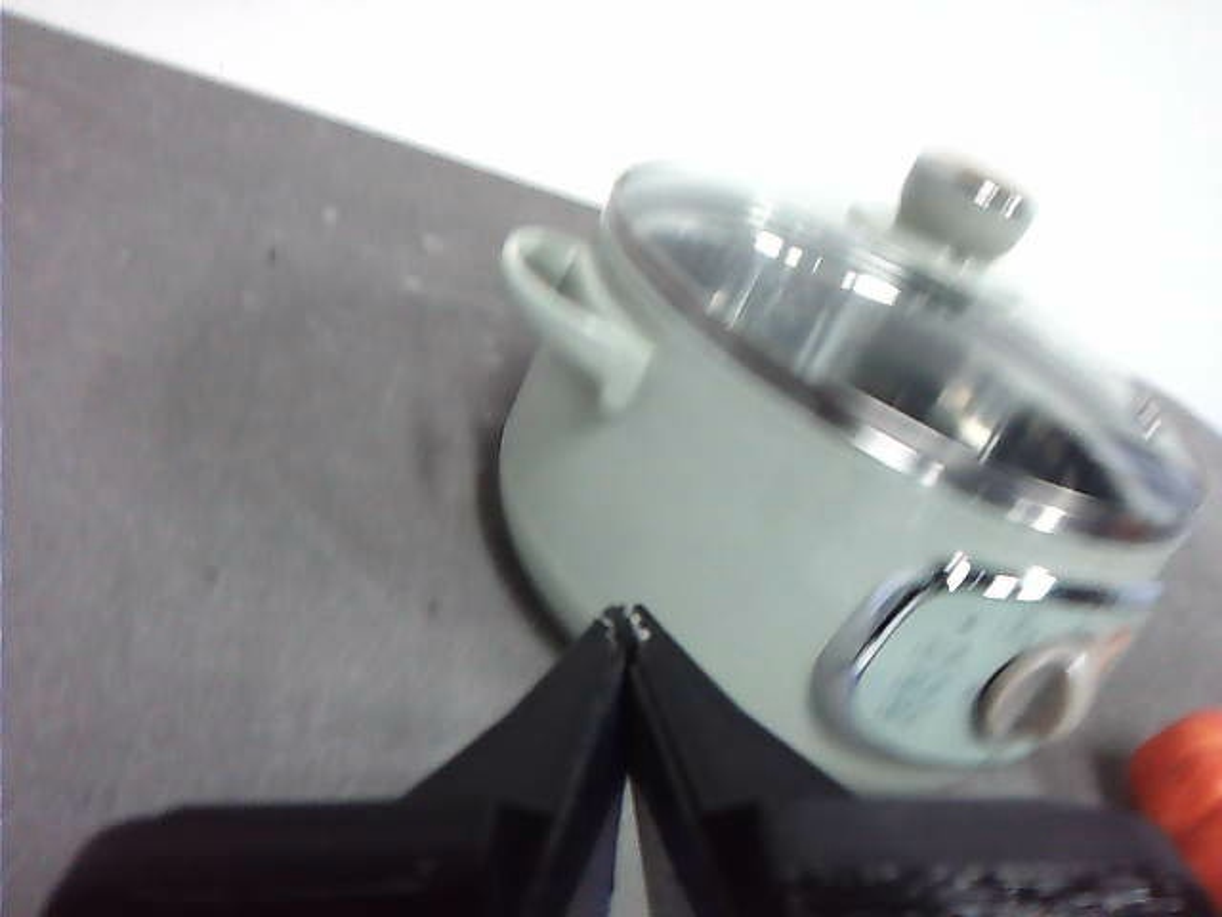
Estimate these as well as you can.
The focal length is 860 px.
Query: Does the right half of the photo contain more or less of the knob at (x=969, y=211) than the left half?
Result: More
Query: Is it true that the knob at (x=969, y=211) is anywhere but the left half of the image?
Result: Yes
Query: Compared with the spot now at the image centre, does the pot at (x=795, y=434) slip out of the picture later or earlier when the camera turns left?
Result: Earlier
